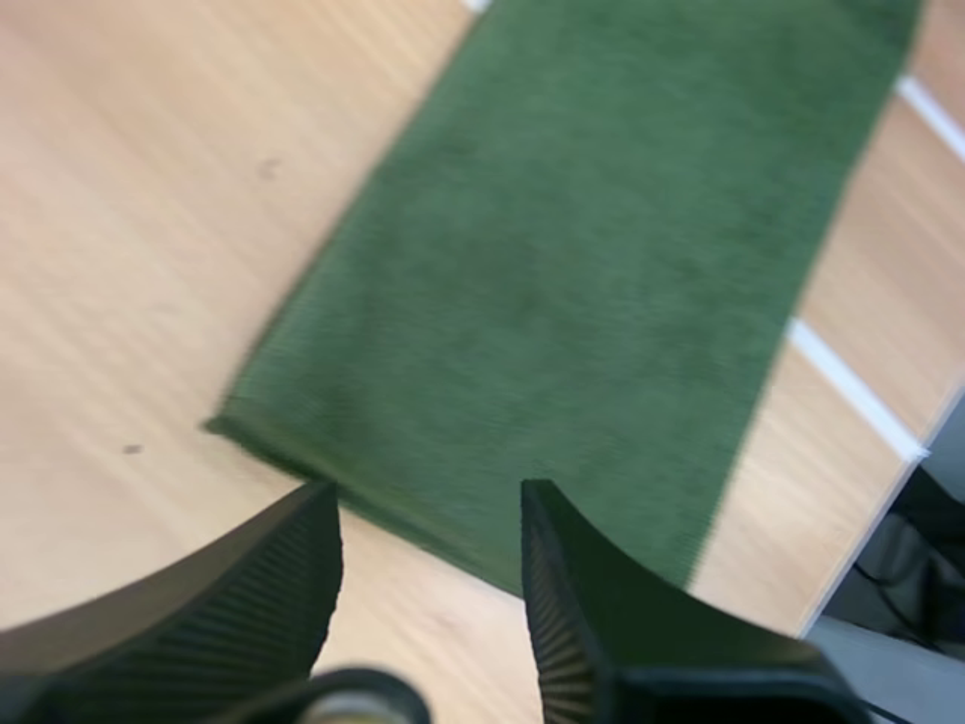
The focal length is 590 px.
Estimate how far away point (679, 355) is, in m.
0.263
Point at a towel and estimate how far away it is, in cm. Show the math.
Location: (603, 288)
Opposite edges: (384, 159), (785, 325)
Span in pixels = √((785 - 384)² + (325 - 159)²) = 434 px
Real span ≈ 20.0 cm
Depth = focal length · real span / span in pixels = 590 · 20.0 / 434 = 27.2 cm
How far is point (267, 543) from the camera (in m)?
0.089
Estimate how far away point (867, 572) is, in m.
1.065
